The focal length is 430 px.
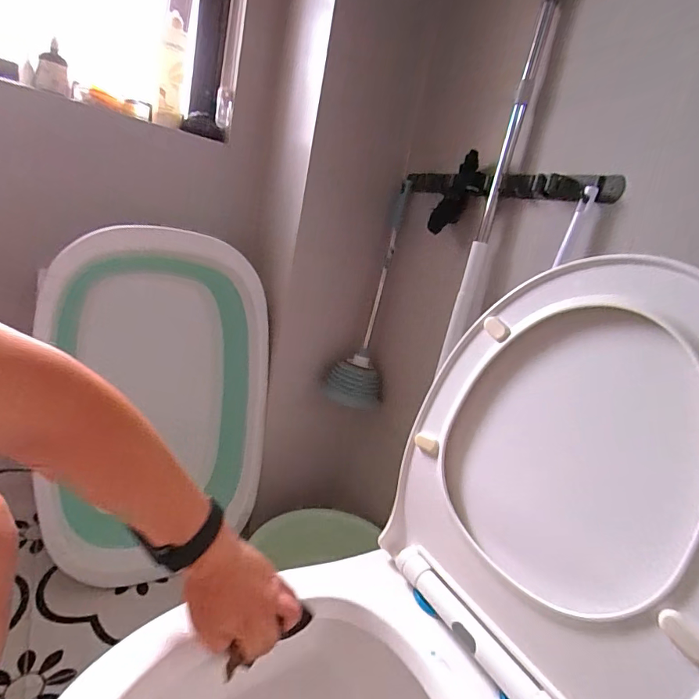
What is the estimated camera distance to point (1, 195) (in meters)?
0.902

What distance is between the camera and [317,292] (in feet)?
5.111

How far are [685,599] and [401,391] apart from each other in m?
0.713

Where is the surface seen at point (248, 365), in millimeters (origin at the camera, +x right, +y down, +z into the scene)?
(-251, 40, 1077)

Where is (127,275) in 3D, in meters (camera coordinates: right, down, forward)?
(-0.483, -0.160, 0.942)

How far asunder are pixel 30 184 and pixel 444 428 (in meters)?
0.981

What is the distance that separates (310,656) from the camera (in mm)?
574

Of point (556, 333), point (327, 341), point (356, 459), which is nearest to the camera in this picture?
point (556, 333)

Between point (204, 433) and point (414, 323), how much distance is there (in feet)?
1.963

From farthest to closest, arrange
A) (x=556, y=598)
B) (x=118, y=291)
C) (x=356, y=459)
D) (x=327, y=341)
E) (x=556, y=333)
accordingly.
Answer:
(x=327, y=341) → (x=356, y=459) → (x=118, y=291) → (x=556, y=333) → (x=556, y=598)

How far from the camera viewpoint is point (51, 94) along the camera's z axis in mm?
851

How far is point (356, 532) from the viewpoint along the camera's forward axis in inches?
40.36

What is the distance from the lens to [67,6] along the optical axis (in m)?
1.022

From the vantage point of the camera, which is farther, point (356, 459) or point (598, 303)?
point (356, 459)

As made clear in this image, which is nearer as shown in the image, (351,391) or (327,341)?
(351,391)

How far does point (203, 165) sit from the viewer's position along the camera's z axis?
1.045 metres

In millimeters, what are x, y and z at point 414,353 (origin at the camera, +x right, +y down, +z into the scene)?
(154, 8, 1034)

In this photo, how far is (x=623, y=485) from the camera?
43.0 centimetres

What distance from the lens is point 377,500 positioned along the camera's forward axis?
1.047 meters

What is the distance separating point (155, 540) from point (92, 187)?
86.8 cm

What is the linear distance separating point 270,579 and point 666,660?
1.232 feet

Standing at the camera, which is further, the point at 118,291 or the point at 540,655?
the point at 118,291

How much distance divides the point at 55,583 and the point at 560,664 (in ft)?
3.146
